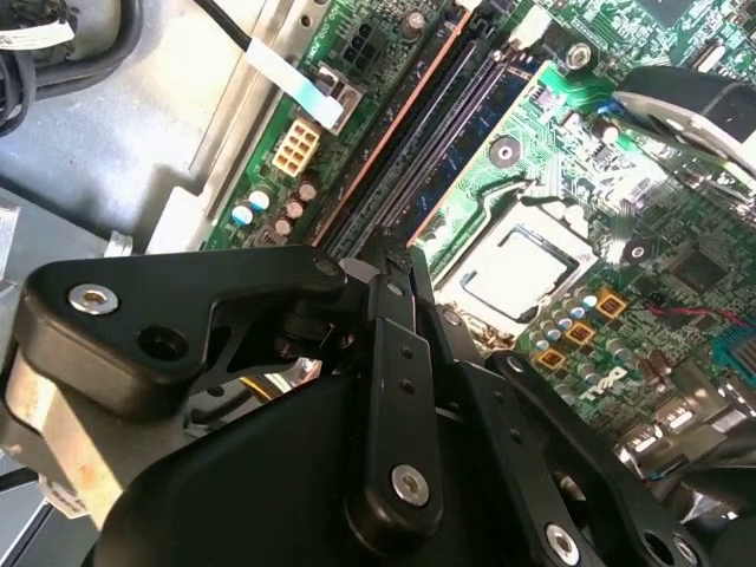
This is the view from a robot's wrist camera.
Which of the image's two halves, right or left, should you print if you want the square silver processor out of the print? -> Left
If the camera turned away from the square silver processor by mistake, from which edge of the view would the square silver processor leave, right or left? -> Right
